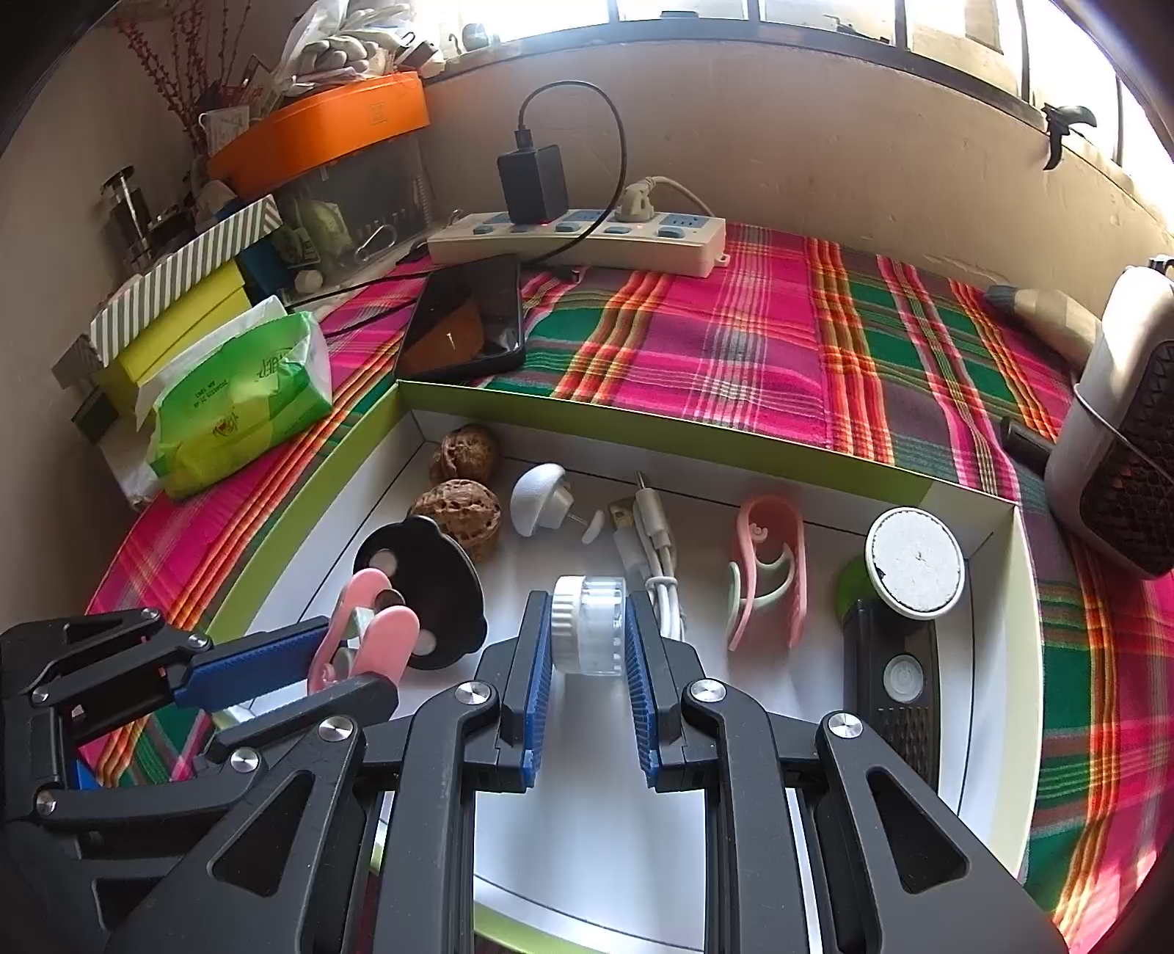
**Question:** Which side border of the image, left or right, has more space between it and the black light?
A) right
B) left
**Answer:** B

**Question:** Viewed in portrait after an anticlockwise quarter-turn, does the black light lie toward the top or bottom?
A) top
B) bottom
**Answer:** A

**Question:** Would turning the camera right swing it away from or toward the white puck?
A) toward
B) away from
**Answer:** A

